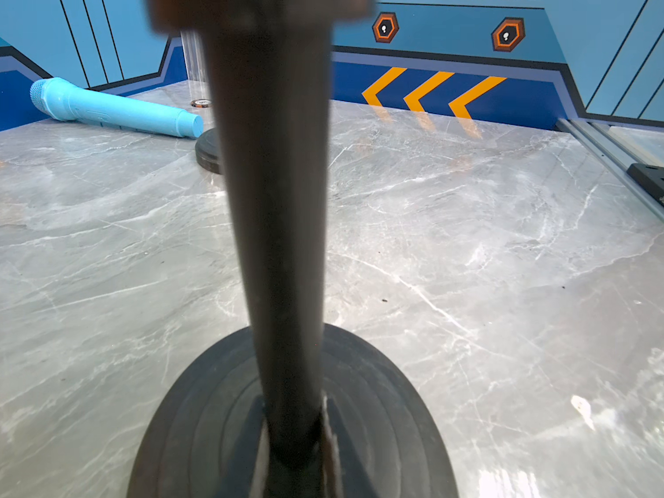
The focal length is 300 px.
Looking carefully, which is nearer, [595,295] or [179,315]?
[179,315]

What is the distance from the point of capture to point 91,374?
127 mm

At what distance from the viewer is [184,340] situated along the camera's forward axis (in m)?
0.147

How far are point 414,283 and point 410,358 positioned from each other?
0.055m

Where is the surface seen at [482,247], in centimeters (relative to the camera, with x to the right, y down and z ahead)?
(11.3, -0.2, 24.2)

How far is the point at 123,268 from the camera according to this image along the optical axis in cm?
17.8

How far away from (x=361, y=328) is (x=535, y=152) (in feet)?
1.259

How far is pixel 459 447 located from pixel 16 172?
405mm

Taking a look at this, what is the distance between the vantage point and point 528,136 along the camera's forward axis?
470mm

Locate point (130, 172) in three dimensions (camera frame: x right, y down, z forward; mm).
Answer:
(-202, -71, 273)

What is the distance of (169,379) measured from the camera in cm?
13.2

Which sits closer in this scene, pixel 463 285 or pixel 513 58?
pixel 463 285

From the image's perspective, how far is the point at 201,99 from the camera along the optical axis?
1.610 ft

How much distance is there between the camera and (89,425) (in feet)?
0.369

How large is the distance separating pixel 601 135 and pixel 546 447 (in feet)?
1.723

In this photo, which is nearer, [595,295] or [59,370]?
[59,370]

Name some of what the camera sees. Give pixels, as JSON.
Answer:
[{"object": "pole", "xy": [275, 211]}]

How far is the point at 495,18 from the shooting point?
1.651ft
